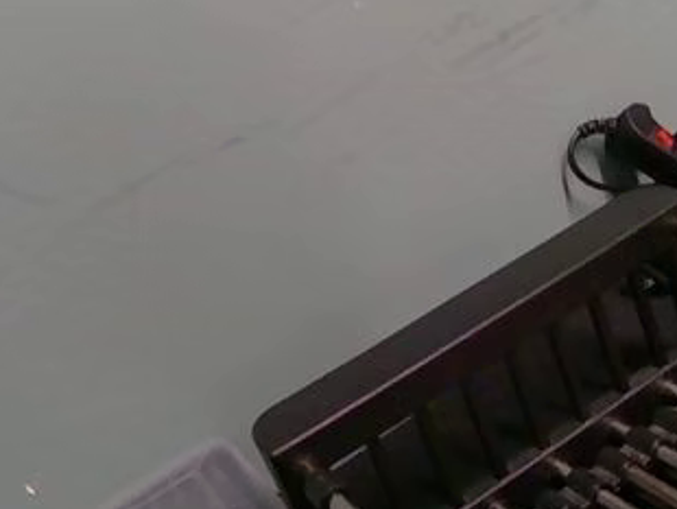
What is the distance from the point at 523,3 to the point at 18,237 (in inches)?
10.97

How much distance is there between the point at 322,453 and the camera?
35.6 centimetres

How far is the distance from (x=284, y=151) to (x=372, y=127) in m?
0.048

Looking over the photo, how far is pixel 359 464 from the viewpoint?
368mm

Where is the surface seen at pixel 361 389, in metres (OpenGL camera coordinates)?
(0.009, -0.054, -0.363)

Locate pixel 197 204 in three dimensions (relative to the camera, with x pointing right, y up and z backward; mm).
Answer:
(-66, 24, -404)

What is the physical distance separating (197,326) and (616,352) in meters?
0.193

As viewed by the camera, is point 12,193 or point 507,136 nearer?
point 12,193

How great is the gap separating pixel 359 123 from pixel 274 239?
7.1 cm

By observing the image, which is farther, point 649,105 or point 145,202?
point 649,105

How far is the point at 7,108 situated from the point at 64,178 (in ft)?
0.129

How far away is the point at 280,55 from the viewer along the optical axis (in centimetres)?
40.0

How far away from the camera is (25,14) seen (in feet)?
1.146

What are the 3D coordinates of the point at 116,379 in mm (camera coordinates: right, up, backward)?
(-105, -58, -413)

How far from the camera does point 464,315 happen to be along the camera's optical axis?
0.382 meters

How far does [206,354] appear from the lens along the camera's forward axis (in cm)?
42.8

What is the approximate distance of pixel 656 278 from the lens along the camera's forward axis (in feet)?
1.326

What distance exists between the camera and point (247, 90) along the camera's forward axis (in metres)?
0.398

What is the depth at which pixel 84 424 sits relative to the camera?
41.3 cm

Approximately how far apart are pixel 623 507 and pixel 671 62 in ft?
0.873
